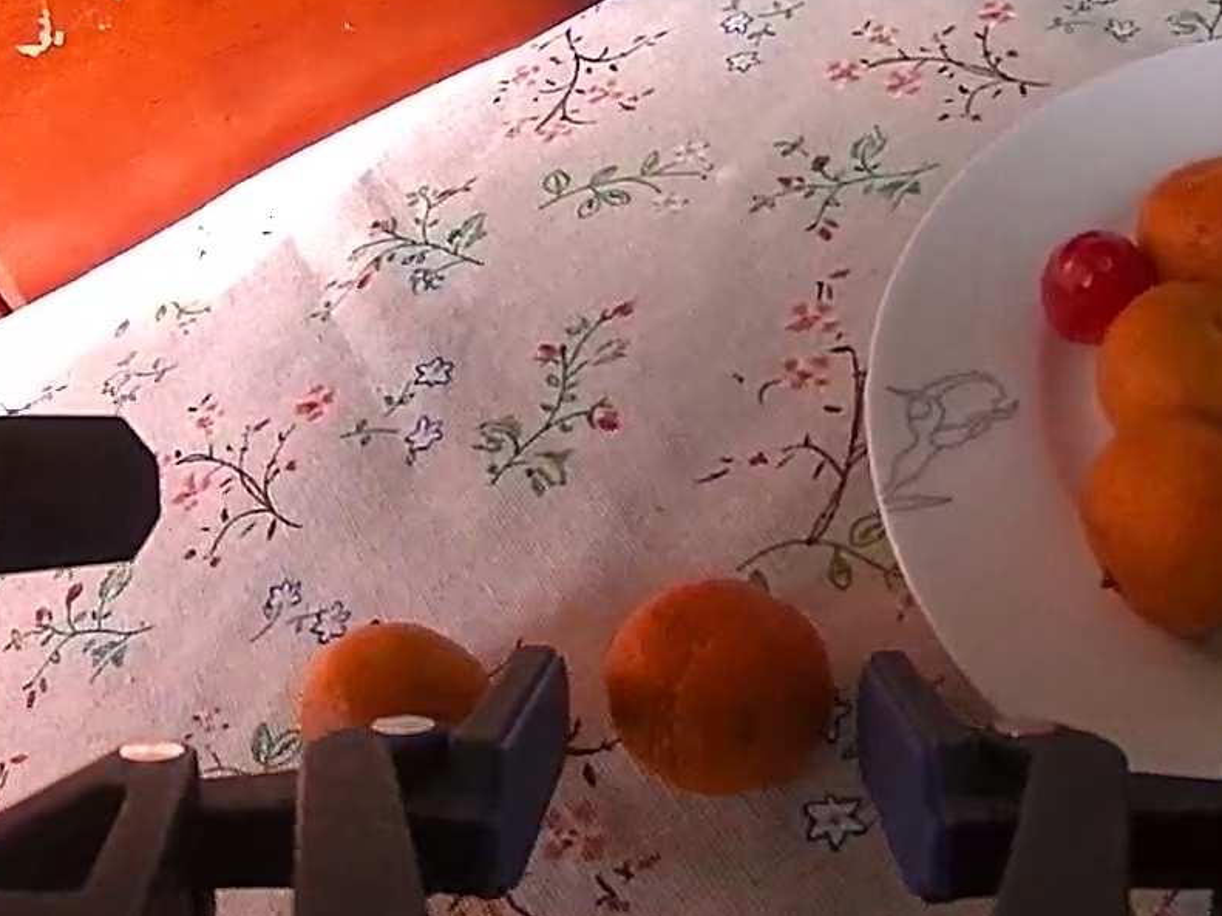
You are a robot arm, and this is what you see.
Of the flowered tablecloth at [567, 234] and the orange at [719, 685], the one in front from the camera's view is the orange.
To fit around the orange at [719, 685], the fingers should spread 3.3 cm.
